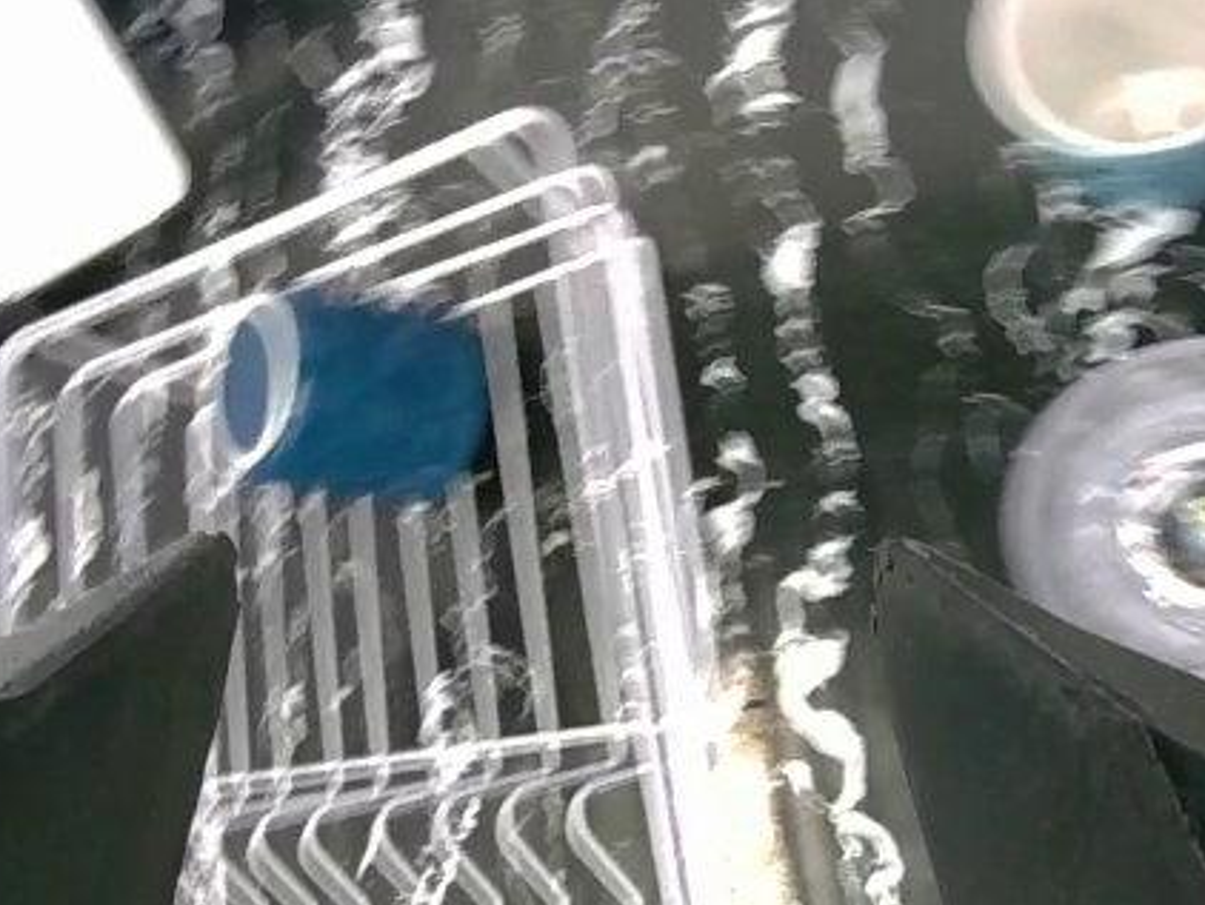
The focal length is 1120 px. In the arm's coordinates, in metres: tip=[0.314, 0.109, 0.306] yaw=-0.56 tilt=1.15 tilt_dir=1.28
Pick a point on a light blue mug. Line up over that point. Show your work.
Light blue mug: pixel (1172, 4)
Where the gripper would land: (973, 617)
Error right in the image ≈ 0.084 m
Error up in the image ≈ 0.184 m
Image right, in the arm's axes = (cos(yaw), sin(yaw)) = (cos(-0.56), sin(-0.56)) = (0.847, -0.531)
Image up, in the arm's axes = (-sin(yaw), cos(yaw)) = (0.531, 0.847)
Move = error right · image right + error up · image up = 0.084 · (0.847, -0.531) + 0.184 · (0.531, 0.847) = (0.169, 0.111) m
Target = tip + move = (0.314, 0.109) + (0.169, 0.111) = (0.483, 0.220) m
Length of the move = √(0.169² + 0.111²) = 0.202 m
Lined up before the move (within 0.02 m)? 0.202 ≥ 0.02, so no
